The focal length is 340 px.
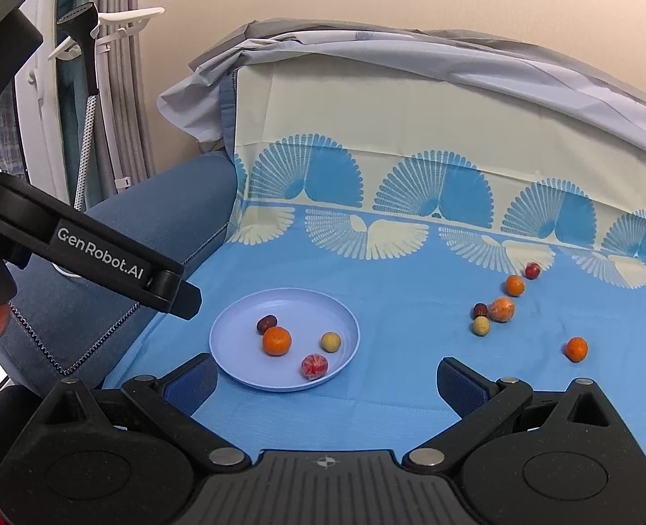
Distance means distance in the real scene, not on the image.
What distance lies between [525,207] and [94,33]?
113.0 cm

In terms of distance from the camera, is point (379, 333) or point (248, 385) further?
point (379, 333)

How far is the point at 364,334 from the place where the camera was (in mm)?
467

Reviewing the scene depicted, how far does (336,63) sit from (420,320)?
57.9 centimetres

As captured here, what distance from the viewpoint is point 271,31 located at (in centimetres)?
69.4

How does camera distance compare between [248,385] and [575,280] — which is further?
[575,280]

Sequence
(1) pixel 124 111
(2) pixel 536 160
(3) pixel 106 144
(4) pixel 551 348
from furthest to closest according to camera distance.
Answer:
(1) pixel 124 111 > (3) pixel 106 144 > (2) pixel 536 160 > (4) pixel 551 348

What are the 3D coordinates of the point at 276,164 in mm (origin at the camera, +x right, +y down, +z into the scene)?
(-105, -224, 751)

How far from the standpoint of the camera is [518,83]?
0.585m

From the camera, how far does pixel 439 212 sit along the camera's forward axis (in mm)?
727

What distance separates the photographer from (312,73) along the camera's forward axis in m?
0.690

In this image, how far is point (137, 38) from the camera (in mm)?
850

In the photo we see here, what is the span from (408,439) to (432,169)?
1.888 feet

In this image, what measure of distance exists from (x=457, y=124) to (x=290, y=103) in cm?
37.9

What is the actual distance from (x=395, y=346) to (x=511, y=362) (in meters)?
0.165

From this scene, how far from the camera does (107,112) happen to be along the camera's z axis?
0.736 metres

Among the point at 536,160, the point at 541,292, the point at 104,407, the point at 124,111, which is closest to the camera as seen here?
the point at 104,407

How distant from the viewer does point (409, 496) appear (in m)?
0.044

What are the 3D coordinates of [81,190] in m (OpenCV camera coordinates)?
(-0.630, -0.196, 0.707)

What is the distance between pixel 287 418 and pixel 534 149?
735 mm

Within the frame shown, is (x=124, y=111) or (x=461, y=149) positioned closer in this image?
(x=461, y=149)

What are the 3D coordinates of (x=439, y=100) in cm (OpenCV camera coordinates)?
(25.3, -35.7, 65.3)

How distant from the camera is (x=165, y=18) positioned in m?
0.820
